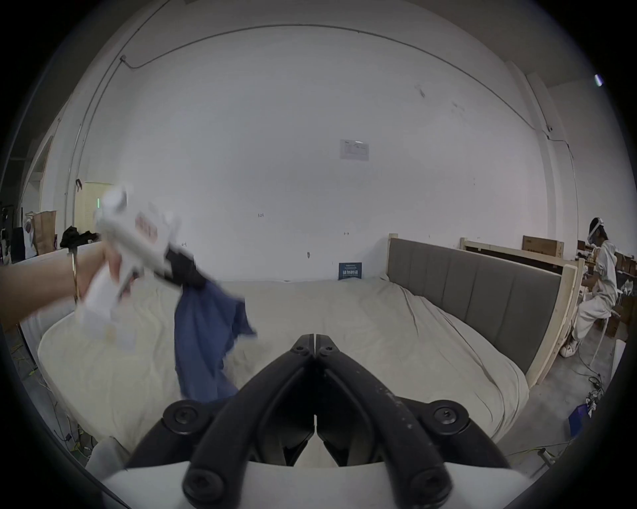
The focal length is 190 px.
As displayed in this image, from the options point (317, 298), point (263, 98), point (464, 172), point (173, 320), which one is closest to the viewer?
point (173, 320)

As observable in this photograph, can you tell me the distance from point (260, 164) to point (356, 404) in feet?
4.674

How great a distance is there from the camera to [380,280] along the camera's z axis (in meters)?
1.265

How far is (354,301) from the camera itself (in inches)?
36.03

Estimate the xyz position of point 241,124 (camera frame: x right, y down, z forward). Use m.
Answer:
(-0.587, -0.998, 1.140)

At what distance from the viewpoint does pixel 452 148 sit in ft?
4.374

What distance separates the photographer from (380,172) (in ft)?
4.301

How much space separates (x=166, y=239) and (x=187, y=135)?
5.087 ft

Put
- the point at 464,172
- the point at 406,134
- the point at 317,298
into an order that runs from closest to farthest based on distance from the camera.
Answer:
1. the point at 317,298
2. the point at 406,134
3. the point at 464,172

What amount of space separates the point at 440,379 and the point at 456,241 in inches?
61.12

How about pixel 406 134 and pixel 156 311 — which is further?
pixel 406 134

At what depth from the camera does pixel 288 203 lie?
1.281m

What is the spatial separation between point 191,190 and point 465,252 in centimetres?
171.7

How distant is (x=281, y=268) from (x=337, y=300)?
0.552 meters

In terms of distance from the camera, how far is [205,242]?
1.252m

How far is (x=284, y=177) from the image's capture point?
124.8 centimetres

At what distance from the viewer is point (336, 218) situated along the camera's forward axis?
52.41 inches

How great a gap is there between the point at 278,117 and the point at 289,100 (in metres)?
0.191

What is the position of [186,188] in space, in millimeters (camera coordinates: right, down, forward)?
(-1025, -518, 1170)

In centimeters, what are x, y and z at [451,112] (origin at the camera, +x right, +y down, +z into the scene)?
(140.0, -150.8, 127.2)

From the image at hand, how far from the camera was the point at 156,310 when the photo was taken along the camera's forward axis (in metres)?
0.655

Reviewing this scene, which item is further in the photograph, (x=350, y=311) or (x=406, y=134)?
(x=406, y=134)
